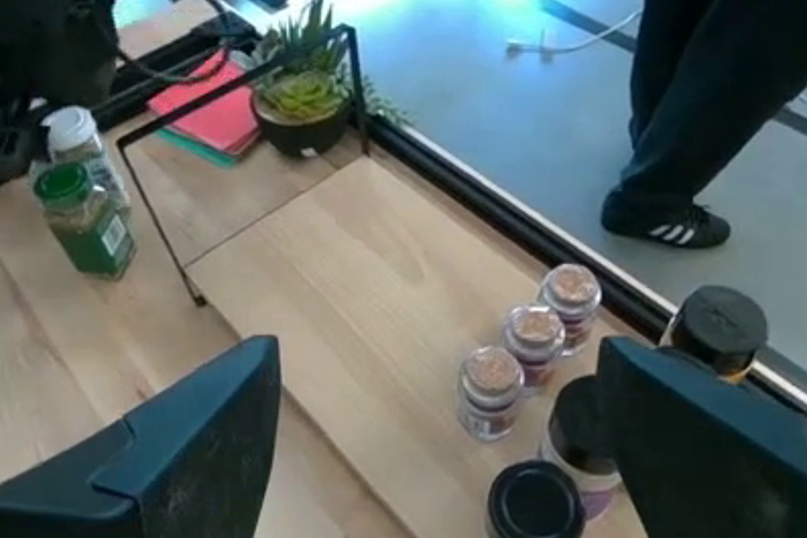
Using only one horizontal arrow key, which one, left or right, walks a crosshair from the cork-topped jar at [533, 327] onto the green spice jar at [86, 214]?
Left.
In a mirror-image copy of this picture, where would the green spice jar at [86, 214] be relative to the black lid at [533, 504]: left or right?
Right.
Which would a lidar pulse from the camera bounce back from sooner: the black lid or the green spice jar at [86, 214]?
The black lid.
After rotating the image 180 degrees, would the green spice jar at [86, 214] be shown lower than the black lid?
Yes.
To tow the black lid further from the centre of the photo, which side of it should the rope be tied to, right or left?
Right.
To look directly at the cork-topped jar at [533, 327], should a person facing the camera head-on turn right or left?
Left.
